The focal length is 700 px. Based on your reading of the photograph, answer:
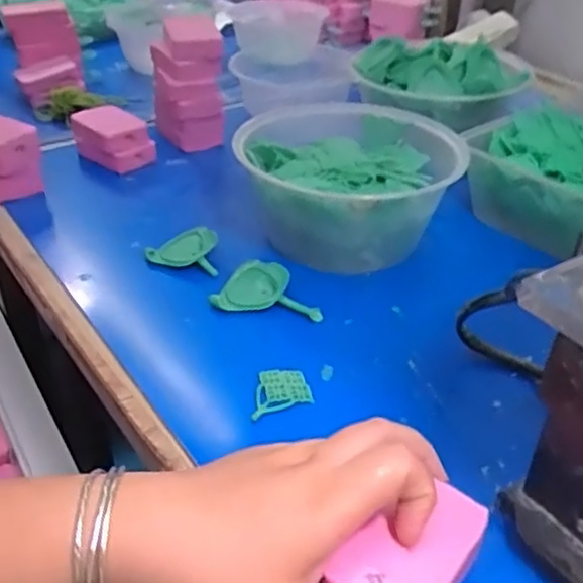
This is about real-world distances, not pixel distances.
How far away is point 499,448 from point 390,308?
0.420 feet

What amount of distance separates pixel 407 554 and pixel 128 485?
11.9cm

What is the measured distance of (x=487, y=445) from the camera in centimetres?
37.5

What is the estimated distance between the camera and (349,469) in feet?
0.926

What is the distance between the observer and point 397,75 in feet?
2.103

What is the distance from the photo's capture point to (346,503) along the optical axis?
0.887 ft

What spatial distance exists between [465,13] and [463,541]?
77.2 cm

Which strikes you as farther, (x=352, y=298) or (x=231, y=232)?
(x=231, y=232)

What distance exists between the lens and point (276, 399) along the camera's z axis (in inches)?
15.48

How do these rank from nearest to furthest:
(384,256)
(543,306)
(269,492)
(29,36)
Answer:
(543,306), (269,492), (384,256), (29,36)

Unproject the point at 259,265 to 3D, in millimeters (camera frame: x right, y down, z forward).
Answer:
(-22, -18, 486)

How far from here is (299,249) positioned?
1.677 feet

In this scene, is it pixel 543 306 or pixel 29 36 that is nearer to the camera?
pixel 543 306

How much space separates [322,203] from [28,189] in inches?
10.67

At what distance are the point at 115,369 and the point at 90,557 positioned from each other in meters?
0.163

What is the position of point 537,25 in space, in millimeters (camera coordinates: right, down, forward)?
(315, -342, 911)

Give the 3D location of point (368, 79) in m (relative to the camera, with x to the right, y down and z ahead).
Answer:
(0.072, -0.199, 0.657)

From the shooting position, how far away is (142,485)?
0.289 m

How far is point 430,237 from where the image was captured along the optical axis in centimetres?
54.6

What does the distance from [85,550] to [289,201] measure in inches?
10.88

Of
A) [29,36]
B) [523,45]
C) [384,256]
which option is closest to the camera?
[384,256]

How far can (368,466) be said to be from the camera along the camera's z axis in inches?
11.03

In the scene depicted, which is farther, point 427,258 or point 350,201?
point 427,258
